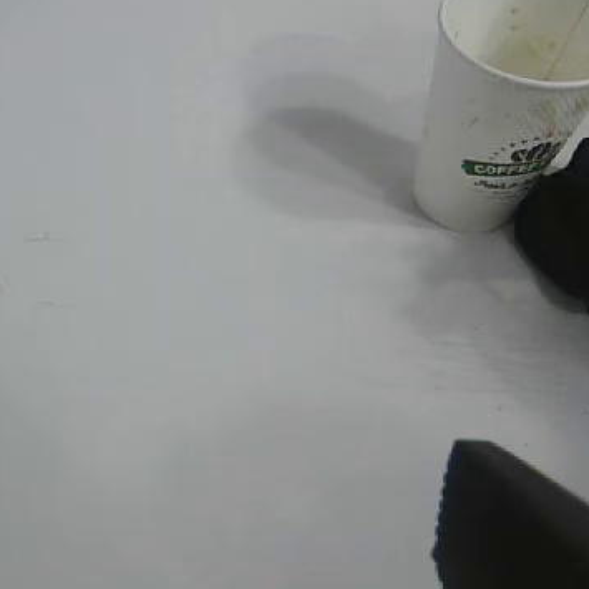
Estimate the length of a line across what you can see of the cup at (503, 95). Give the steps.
Actual size: about 7.6 cm
Edges: (438, 45), (564, 142)
Size in pixels = sqrt((564 - 438)^2 + (142 - 45)^2) = 159 px
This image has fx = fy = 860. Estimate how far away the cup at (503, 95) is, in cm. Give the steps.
Depth = focal length * actual size / size in pixels = 860 * 7.6 / 159 = 41.1 cm
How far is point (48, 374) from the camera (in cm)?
42.2
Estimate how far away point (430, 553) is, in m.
0.37
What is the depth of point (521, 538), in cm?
10.0
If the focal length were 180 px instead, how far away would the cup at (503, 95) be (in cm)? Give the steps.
Depth = focal length * actual size / size in pixels = 180 * 7.6 / 159 = 8.6 cm
